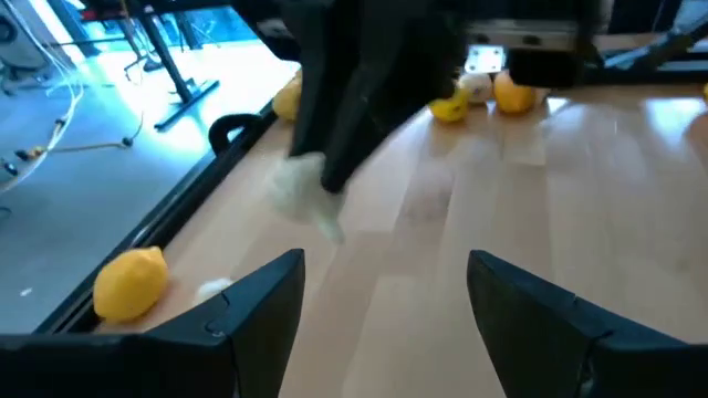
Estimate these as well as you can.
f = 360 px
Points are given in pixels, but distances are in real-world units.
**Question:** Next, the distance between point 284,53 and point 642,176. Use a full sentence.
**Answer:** The distance from point 284,53 to point 642,176 is 35.6 cm.

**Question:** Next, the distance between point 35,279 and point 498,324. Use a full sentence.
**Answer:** The distance from point 35,279 to point 498,324 is 222.0 cm.

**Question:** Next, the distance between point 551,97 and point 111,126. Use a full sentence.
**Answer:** The distance from point 551,97 to point 111,126 is 320.3 cm.

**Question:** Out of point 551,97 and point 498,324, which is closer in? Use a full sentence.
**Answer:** Of point 551,97 and point 498,324, the shallower in depth is point 498,324.

